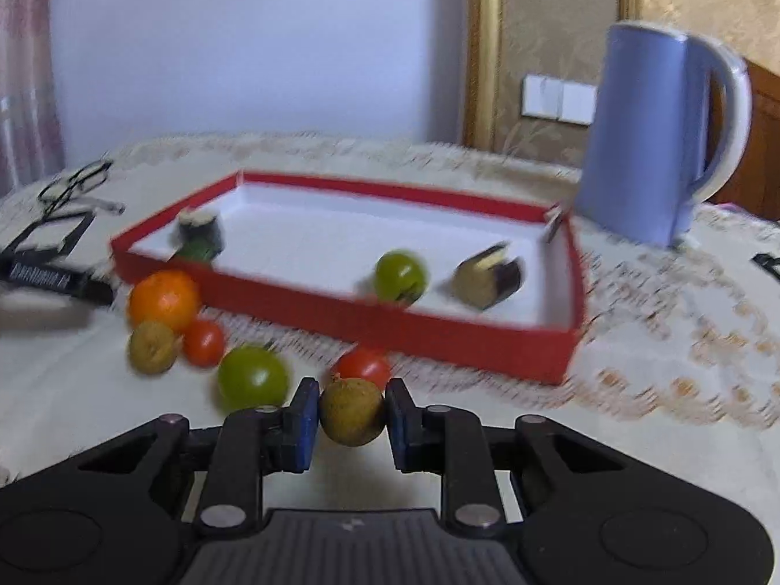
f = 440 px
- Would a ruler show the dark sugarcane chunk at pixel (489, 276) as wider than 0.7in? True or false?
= true
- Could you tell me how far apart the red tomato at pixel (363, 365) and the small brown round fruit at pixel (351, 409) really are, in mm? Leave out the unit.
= 75
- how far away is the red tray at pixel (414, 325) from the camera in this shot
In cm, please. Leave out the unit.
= 21.3
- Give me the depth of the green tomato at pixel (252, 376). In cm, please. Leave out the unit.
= 17.8
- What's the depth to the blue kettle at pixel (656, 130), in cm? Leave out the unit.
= 32.4
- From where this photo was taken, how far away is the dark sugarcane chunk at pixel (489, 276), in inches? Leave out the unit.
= 9.8
